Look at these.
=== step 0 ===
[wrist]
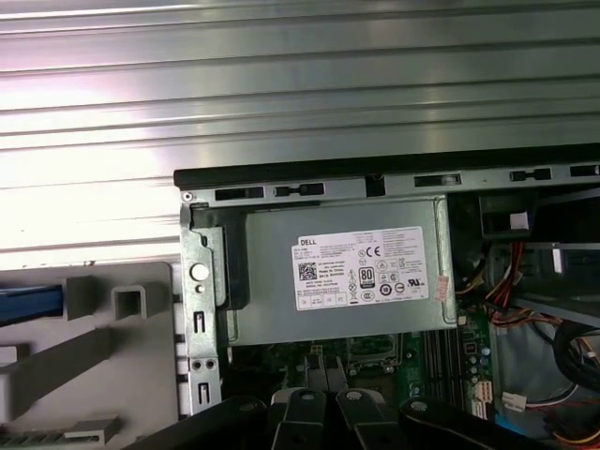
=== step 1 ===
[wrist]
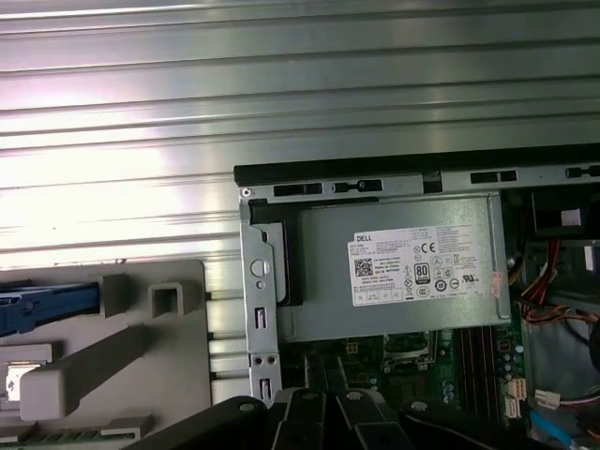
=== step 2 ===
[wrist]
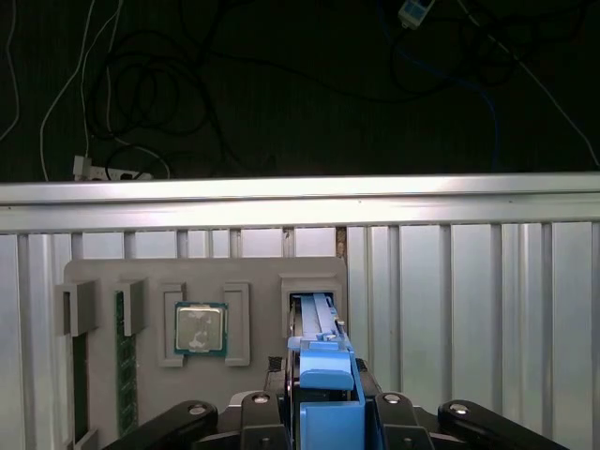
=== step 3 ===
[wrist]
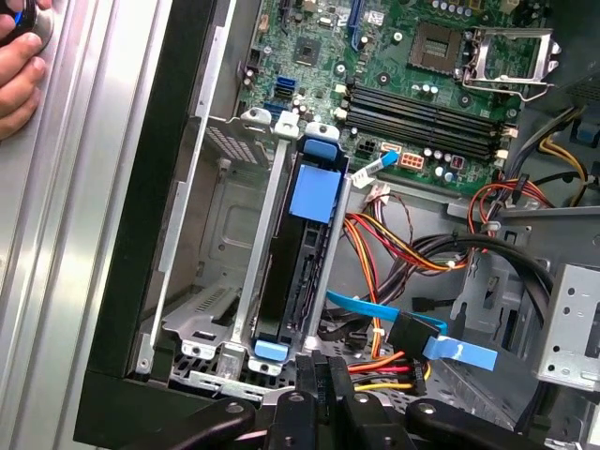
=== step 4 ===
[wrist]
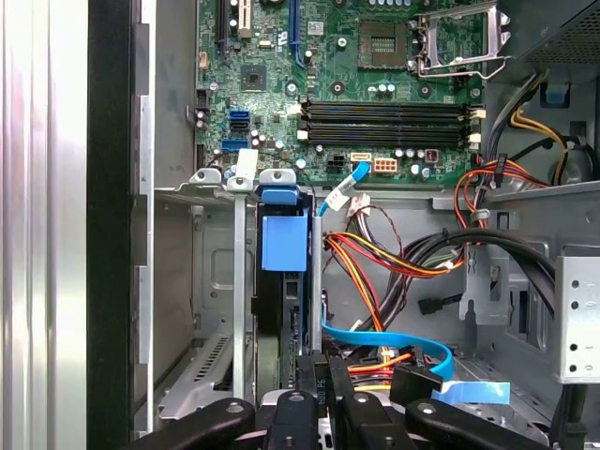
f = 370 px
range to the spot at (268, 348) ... 7.1 inches
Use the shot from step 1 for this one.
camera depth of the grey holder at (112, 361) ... 11.7 inches
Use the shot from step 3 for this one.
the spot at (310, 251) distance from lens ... 7.6 inches
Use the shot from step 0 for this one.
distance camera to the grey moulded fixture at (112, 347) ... 14.2 inches
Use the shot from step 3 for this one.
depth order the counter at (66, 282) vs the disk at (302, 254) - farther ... The counter
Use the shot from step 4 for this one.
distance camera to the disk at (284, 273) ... 7.1 inches
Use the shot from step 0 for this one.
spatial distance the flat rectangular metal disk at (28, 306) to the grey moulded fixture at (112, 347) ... 3.8 inches
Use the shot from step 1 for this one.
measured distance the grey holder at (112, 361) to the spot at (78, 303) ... 2.1 inches
